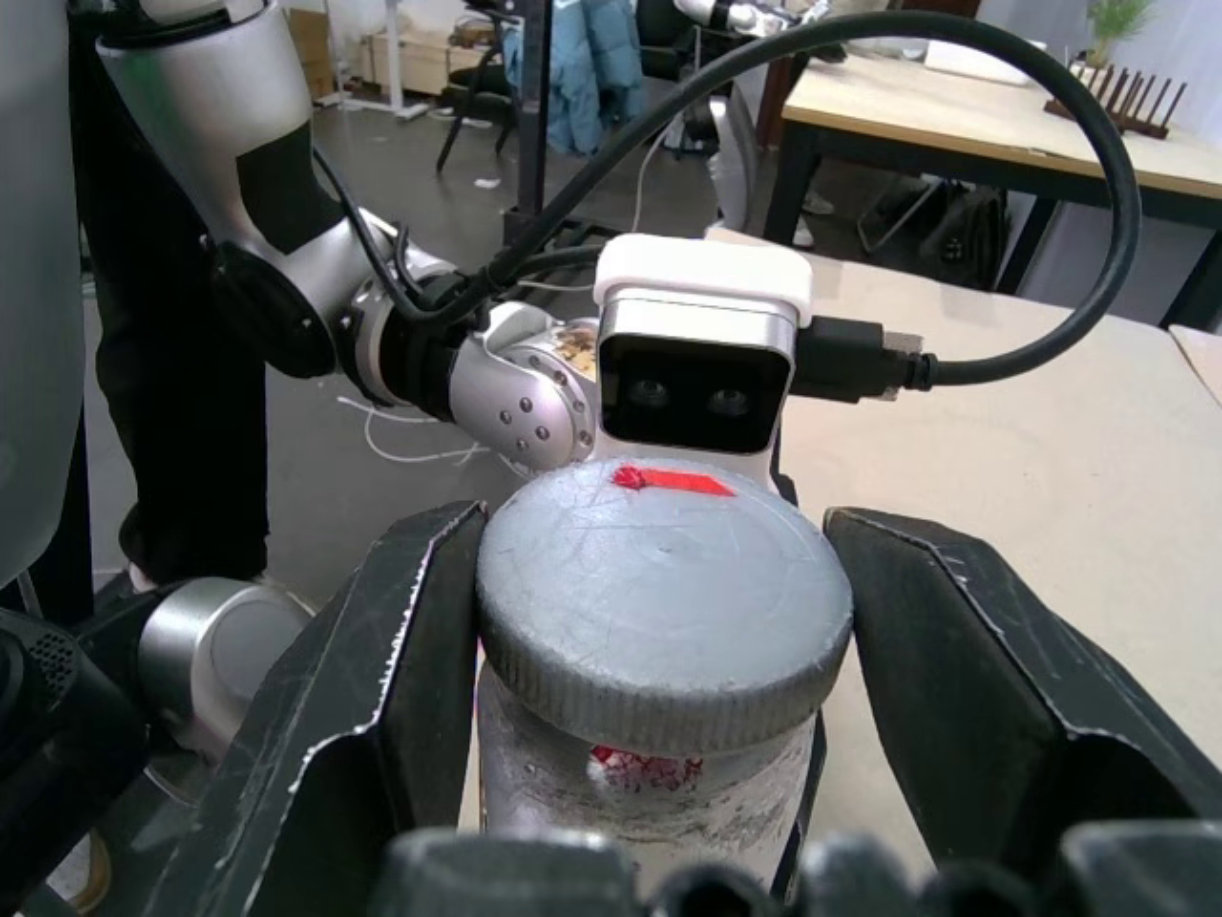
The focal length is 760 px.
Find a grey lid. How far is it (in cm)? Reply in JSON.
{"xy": [663, 621], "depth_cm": 8.3}
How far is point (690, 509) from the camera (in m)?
0.100
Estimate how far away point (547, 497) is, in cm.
10.0
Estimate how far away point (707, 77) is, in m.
0.173
